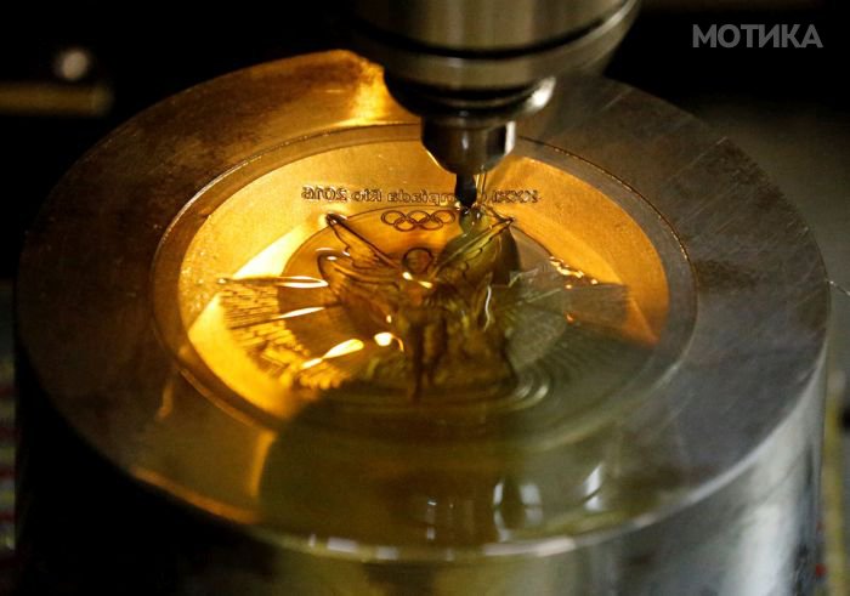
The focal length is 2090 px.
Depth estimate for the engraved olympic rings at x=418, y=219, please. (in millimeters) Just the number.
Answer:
370
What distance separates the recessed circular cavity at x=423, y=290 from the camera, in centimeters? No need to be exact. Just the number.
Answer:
35
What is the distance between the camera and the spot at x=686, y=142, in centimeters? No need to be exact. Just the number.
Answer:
38
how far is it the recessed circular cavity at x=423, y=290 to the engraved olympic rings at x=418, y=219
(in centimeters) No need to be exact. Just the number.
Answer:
2
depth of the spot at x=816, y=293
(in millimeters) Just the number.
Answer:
344
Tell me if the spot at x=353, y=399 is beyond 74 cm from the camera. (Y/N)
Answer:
N
